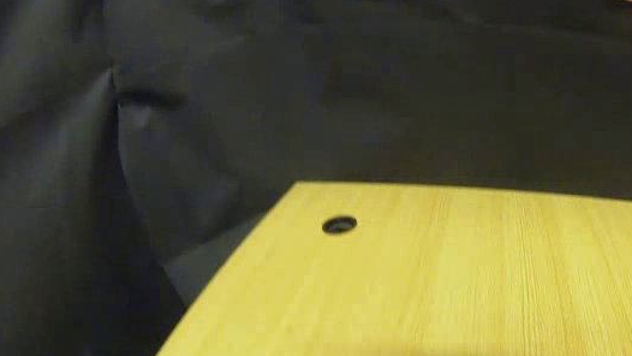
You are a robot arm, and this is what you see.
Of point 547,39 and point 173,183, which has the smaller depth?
Point 547,39 sits closer.
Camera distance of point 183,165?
78.9 centimeters from the camera.
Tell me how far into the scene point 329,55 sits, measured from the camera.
Approximately 59.2 centimeters.
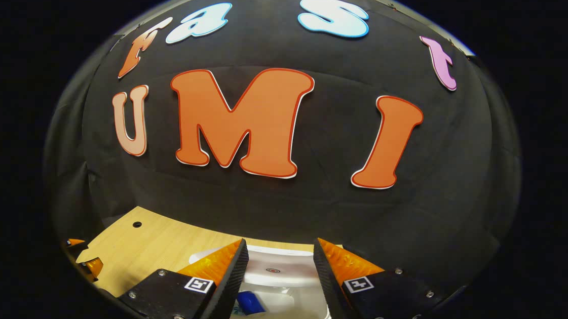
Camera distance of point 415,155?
34.0 centimeters from the camera.
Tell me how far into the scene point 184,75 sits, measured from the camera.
Approximately 28.5 centimeters.
